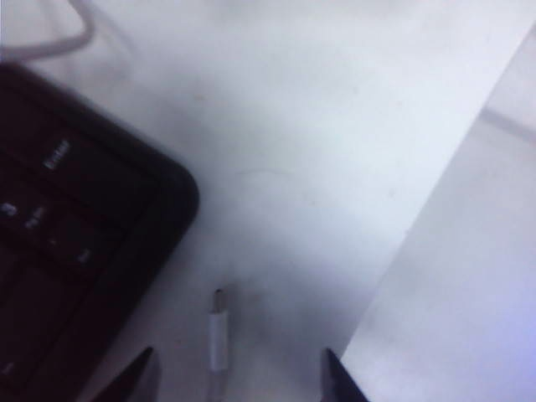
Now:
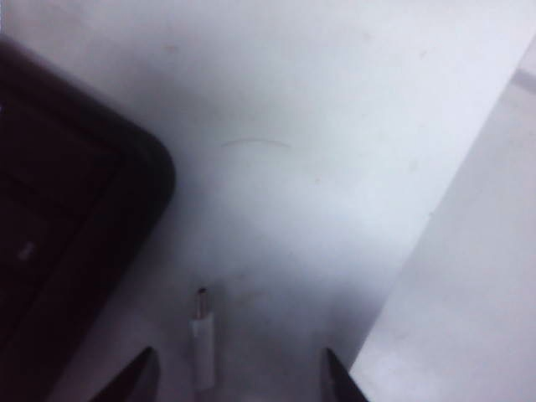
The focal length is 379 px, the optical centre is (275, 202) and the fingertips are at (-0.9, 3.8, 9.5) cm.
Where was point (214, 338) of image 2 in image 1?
[228, 331]
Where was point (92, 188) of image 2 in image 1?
[135, 207]
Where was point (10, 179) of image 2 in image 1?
[72, 199]
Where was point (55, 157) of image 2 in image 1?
[107, 183]
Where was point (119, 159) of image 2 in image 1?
[156, 185]
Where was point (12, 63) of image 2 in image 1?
[75, 110]
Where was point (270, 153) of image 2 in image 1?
[276, 181]
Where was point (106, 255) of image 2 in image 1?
[144, 260]
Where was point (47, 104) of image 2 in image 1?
[101, 141]
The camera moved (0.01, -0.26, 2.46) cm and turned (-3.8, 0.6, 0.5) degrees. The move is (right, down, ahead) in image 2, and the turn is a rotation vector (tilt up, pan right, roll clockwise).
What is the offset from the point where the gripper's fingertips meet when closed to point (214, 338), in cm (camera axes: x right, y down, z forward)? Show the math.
In image 1: (228, 331)
Lens distortion: small
Corrected for the turn = (228, 331) rotated by (3.8, -0.6, -0.5) degrees = (226, 304)
Parallax in y = 304 - 338 = -34 px
Pixels from centre = 304 - 202 = 102 px
Depth = (focal length · move down - pixels from centre · move ahead) / parallax = (379 · (-0.26) - 102 · 2.46) / (-34) = (-98.54 - 250.92) / (-34) = -349.46 / (-34) = 10.3 cm
Right of the camera = (x - centre x) · depth / focal length = (214 - 275) · 10.3 / 379 = -1.7 cm
Down from the camera = (y - centre y) · depth / focal length = (338 - 202) · 10.3 / 379 = 3.7 cm
From the fingertips = (right, down, depth) - fingertips = (-1.7, 3.7, 10.3) - (-0.9, 3.8, 9.5) = (-0.8, -0.1, 0.8) cm
Would the fingertips close on that exact spot? maybe
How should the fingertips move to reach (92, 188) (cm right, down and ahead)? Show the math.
In image 1: (135, 207)
Lens distortion: small
Corrected for the turn = (135, 207) rotated by (3.8, -0.6, -0.5) degrees = (130, 183)
Parallax in x = 130 - 92 = 38 px
Pixels from centre = 130 - 275 = -145 px
Depth = (focal length · move right - pixels from centre · move ahead) / parallax = (379 · 0.01 - (-145) · 2.46) / 38 = (3.79 - (-356.7)) / 38 = 360.49 / 38 = 9.5 cm
Right of the camera = (x - centre x) · depth / focal length = (92 - 275) · 9.5 / 379 = -4.6 cm
Down from the camera = (y - centre y) · depth / focal length = (188 - 202) · 9.5 / 379 = -0.4 cm
From the fingertips = (right, down, depth) - fingertips = (-4.6, -0.4, 9.5) - (-0.9, 3.8, 9.5) = (-3.7, -4.2, 0.0) cm
Would the fingertips close on that exact spot? no
